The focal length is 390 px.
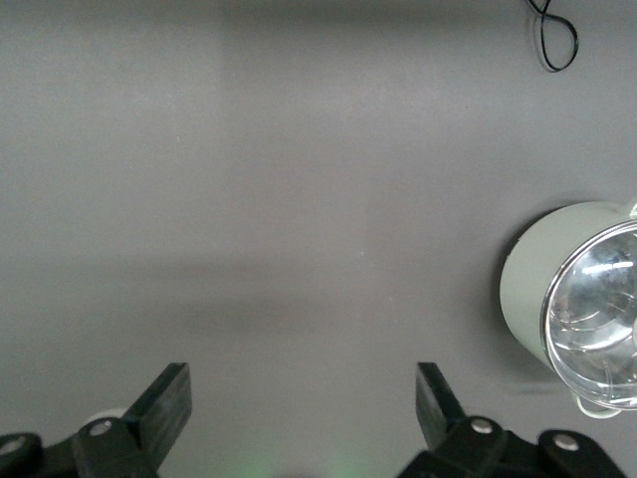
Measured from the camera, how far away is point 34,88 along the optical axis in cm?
52.5

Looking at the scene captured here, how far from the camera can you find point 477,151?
1.791ft

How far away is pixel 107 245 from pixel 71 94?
217mm

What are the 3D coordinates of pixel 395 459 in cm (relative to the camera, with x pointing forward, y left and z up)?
(66.3, -12.9, -38.0)

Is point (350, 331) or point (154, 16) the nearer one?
point (154, 16)

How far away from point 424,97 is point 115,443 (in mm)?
535

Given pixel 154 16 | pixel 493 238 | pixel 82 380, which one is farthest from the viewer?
pixel 82 380

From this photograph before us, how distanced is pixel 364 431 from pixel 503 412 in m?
0.235

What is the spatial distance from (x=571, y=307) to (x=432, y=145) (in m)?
0.314

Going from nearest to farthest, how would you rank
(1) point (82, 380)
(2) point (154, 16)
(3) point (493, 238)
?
1. (2) point (154, 16)
2. (3) point (493, 238)
3. (1) point (82, 380)

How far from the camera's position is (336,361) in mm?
620

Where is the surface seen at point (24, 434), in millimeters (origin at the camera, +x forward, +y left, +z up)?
(102, 79, -52)

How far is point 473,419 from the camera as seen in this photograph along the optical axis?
107 mm

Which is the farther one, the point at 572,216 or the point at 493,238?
the point at 493,238

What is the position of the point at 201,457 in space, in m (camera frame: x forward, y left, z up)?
(0.660, 0.207, -0.375)

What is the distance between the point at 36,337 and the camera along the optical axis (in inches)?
23.94

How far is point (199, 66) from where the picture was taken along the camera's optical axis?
0.519 meters

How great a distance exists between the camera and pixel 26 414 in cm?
63.9

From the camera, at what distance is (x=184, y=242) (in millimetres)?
574

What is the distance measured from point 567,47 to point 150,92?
571 mm

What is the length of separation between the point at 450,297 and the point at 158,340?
18.27 inches

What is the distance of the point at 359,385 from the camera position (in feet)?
2.067

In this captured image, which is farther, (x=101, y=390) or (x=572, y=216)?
(x=101, y=390)
